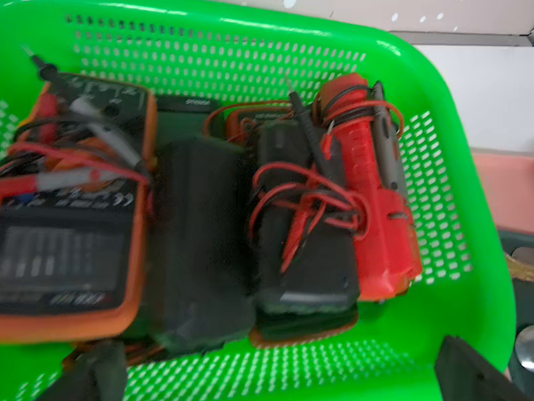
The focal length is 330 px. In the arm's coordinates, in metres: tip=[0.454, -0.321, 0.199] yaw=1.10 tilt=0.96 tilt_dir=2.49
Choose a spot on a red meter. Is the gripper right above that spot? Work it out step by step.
Red meter: at (377, 208)
Spot straight below the gripper: (224, 347)
Error right in the picture: about 0.096 m
Error up in the picture: about 0.083 m
Picture right, in the arm's axes = (cos(yaw), sin(yaw)) = (cos(1.10), sin(1.10)) = (0.454, 0.891)
Picture up, in the arm's axes = (-sin(yaw), cos(yaw)) = (-0.891, 0.454)
Move = error right * picture right + error up * picture up = 0.096 * (0.454, 0.891) + 0.083 * (-0.891, 0.454) = (-0.030, 0.123) m
New position = tip + move = (0.454, -0.321) + (-0.030, 0.123) = (0.424, -0.198) m
Distance to move = sqrt((-0.030)^2 + 0.123^2) = 0.127 m
Lined up (within 0.02 m)? 0.127 >= 0.02, so no
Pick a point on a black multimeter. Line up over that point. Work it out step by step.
Black multimeter: at (198, 245)
Spot straight below the gripper: (224, 347)
Error right in the picture: about -0.026 m
Error up in the picture: about 0.051 m
Picture right, in the arm's axes = (cos(yaw), sin(yaw)) = (cos(1.10), sin(1.10)) = (0.454, 0.891)
Picture up, in the arm's axes = (-sin(yaw), cos(yaw)) = (-0.891, 0.454)
Move = error right * picture right + error up * picture up = -0.026 * (0.454, 0.891) + 0.051 * (-0.891, 0.454) = (-0.057, 0.000) m
New position = tip + move = (0.454, -0.321) + (-0.057, 0.000) = (0.397, -0.321) m
Distance to move = sqrt((-0.057)^2 + 0.000^2) = 0.057 m
Already lined up (within 0.02 m)? 0.057 >= 0.02, so no
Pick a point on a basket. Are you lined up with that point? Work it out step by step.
Basket: at (173, 5)
Spot straight below the gripper: (224, 347)
Error right in the picture: about -0.064 m
Error up in the picture: about 0.218 m
Picture right, in the arm's axes = (cos(yaw), sin(yaw)) = (cos(1.10), sin(1.10)) = (0.454, 0.891)
Picture up, in the arm's axes = (-sin(yaw), cos(yaw)) = (-0.891, 0.454)
Move = error right * picture right + error up * picture up = -0.064 * (0.454, 0.891) + 0.218 * (-0.891, 0.454) = (-0.223, 0.042) m
New position = tip + move = (0.454, -0.321) + (-0.223, 0.042) = (0.231, -0.279) m
Distance to move = sqrt((-0.223)^2 + 0.042^2) = 0.227 m
Lined up (within 0.02 m)? 0.227 >= 0.02, so no
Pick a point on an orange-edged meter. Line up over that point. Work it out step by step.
Orange-edged meter: at (51, 245)
Spot straight below the gripper: (224, 347)
Error right in the picture: about -0.101 m
Error up in the picture: about 0.045 m
Picture right, in the arm's axes = (cos(yaw), sin(yaw)) = (cos(1.10), sin(1.10)) = (0.454, 0.891)
Picture up, in the arm's axes = (-sin(yaw), cos(yaw)) = (-0.891, 0.454)
Move = error right * picture right + error up * picture up = -0.101 * (0.454, 0.891) + 0.045 * (-0.891, 0.454) = (-0.086, -0.070) m
New position = tip + move = (0.454, -0.321) + (-0.086, -0.070) = (0.368, -0.391) m
Distance to move = sqrt((-0.086)^2 + (-0.070)^2) = 0.111 m
Already lined up (within 0.02 m)? 0.111 >= 0.02, so no
